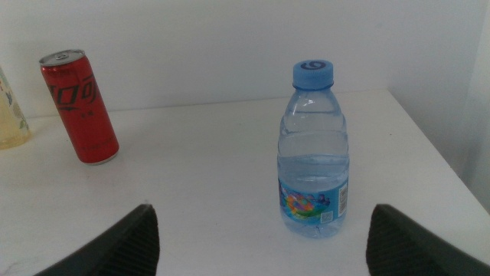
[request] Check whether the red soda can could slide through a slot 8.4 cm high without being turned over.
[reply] no
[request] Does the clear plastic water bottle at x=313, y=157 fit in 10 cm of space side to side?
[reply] yes
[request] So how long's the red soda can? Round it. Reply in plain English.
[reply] Physically, the red soda can is about 16 cm in length.
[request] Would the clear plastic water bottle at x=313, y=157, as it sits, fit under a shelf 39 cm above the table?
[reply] yes
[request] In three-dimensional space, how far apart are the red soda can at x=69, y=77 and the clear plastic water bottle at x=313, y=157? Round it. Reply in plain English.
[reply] From the red soda can at x=69, y=77 to the clear plastic water bottle at x=313, y=157 it is 32 cm.
